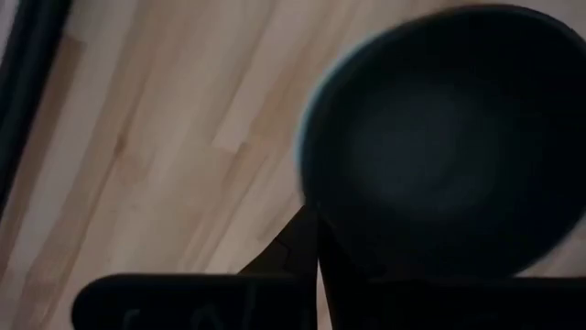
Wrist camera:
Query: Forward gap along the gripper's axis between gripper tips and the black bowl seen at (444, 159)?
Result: 7.2 cm
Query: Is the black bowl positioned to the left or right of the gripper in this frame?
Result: right
